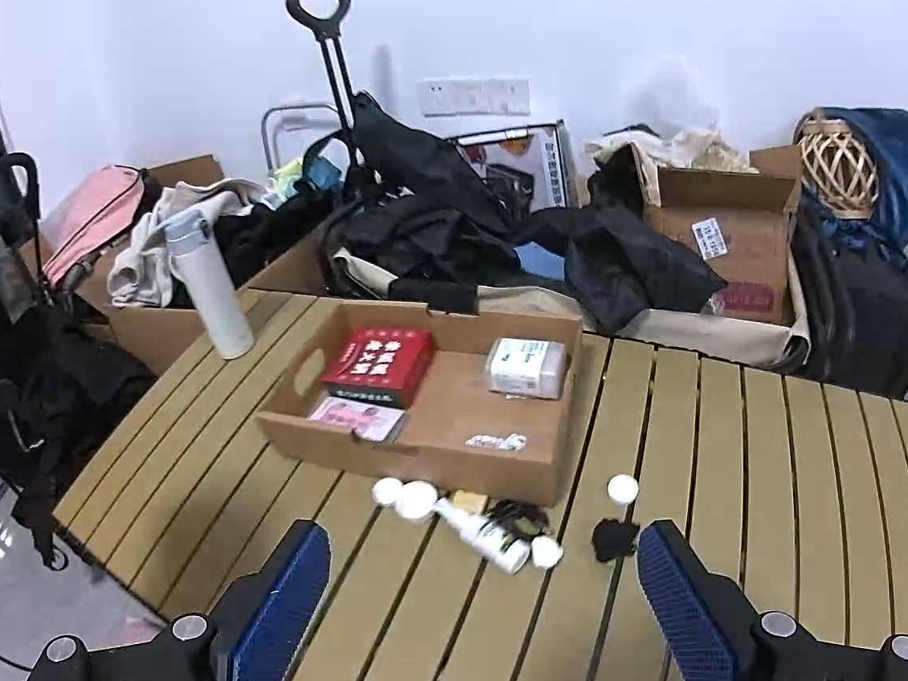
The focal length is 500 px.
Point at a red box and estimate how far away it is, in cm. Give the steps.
Position in the image: (378, 353)
Edge pixels: (339, 355), (426, 372)
Size in pixels = √((426 − 339)² + (372 − 355)²) = 89 px
Real size ≈ 11.0 cm
Distance = focal length × real size / size in pixels = 500 × 11.0 / 89 = 61.8 cm
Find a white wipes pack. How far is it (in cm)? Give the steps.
Position in the image: (527, 368)
Edge pixels: (487, 365), (566, 371)
Size in pixels = √((566 − 487)² + (371 − 365)²) = 79 px
Real size ≈ 8.5 cm
Distance = focal length × real size / size in pixels = 500 × 8.5 / 79 = 53.8 cm
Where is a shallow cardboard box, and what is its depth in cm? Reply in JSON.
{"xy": [492, 464], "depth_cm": 42.3}
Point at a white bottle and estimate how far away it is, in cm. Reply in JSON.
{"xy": [211, 291], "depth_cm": 59.3}
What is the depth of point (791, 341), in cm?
58.0
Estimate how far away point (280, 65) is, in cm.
97.7
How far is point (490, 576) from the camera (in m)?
0.41
